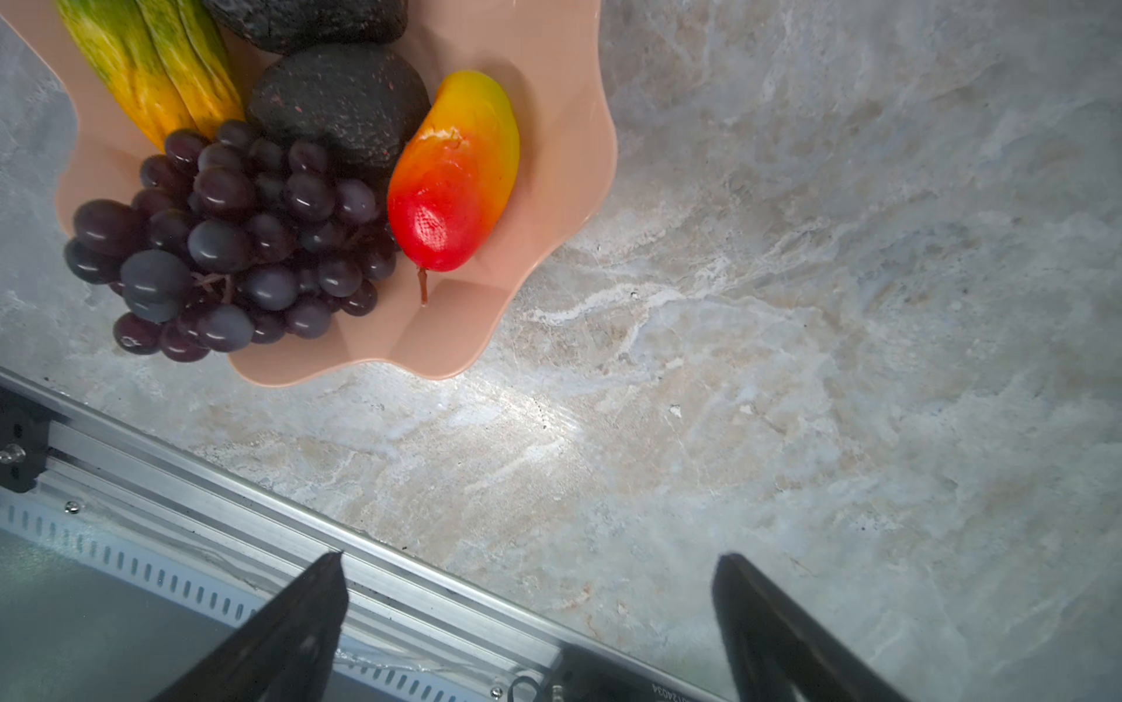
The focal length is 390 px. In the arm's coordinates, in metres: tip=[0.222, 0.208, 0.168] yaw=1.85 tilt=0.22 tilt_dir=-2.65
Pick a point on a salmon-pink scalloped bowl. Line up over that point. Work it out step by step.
Salmon-pink scalloped bowl: pixel (527, 42)
Going straight down, the gripper lands at: (551, 371)
Error right in the image ≈ -0.013 m
Error up in the image ≈ 0.157 m
Image right, in the arm's axes = (cos(yaw), sin(yaw)) = (cos(1.85), sin(1.85)) = (-0.276, 0.961)
Image up, in the arm's axes = (-sin(yaw), cos(yaw)) = (-0.961, -0.276)
Move = error right · image right + error up · image up = -0.013 · (-0.276, 0.961) + 0.157 · (-0.961, -0.276) = (-0.147, -0.056) m
Goal = tip + move = (0.222, 0.208) + (-0.147, -0.056) = (0.075, 0.152) m
Distance to move = √((-0.147)² + (-0.056)²) = 0.157 m
Lined up before the move (within 0.02 m)? 0.157 ≥ 0.02, so no
